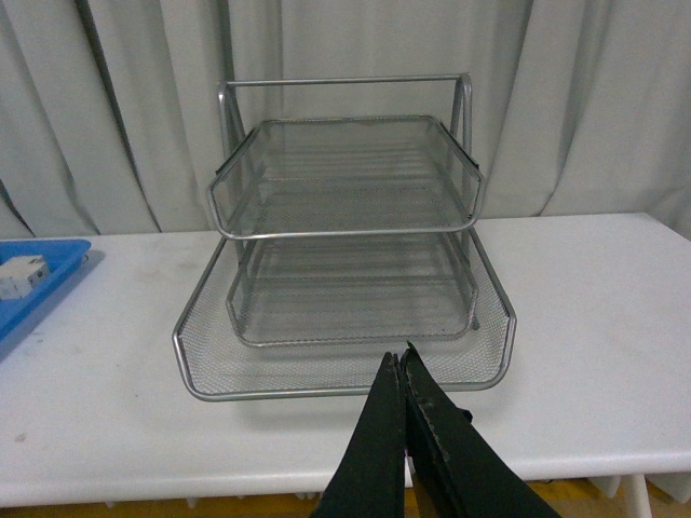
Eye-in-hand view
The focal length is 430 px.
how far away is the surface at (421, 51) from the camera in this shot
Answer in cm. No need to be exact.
Approximately 60 cm.
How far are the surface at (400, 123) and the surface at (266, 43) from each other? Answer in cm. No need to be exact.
That's roughly 22 cm.
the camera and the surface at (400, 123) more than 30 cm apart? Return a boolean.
true
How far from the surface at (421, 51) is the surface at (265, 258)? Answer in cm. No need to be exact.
Looks like 36 cm.
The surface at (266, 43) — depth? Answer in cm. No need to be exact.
Depth: 58 cm.
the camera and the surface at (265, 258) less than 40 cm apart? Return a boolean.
false
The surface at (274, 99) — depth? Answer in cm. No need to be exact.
63 cm, roughly.
